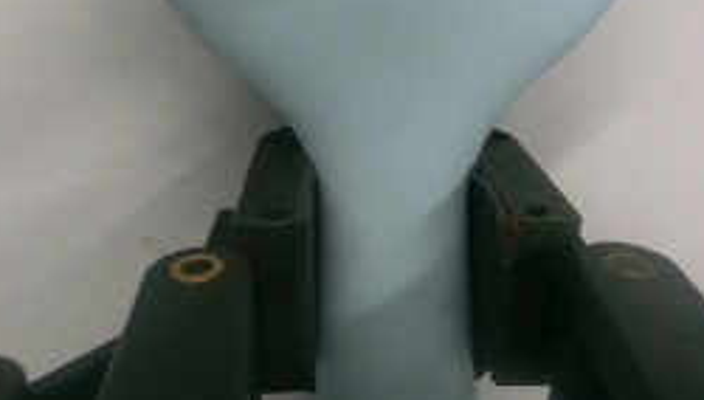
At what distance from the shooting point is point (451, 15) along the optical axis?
80 mm

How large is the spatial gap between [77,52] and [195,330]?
0.227 feet

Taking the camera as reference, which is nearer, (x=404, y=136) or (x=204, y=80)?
(x=404, y=136)

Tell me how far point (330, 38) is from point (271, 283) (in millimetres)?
33

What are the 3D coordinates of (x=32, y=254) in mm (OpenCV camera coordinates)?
(-57, 10, 107)

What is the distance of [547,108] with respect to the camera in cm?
11.4

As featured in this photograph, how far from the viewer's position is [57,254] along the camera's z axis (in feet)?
0.353

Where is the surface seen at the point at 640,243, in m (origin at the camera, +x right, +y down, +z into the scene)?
(0.054, 0.008, 0.114)

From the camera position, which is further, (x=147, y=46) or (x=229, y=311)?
(x=147, y=46)

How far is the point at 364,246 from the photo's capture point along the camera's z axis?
0.088 meters

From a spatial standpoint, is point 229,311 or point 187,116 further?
point 187,116

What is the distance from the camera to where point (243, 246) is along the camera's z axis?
3.05 inches

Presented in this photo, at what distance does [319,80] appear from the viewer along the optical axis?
0.084m

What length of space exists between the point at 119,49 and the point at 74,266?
4.0 centimetres

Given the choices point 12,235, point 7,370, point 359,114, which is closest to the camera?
point 7,370

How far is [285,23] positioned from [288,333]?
40mm

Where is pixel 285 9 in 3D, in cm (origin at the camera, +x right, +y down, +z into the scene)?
(-0.9, -2.4, 7.9)

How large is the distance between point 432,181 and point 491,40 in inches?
0.82

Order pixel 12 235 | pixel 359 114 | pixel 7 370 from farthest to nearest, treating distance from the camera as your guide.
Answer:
pixel 12 235 → pixel 359 114 → pixel 7 370

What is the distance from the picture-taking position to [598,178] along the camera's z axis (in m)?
0.114

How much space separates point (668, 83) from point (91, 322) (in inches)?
4.54

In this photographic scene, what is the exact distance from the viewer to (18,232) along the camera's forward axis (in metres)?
0.107

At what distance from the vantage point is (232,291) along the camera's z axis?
7.2 cm
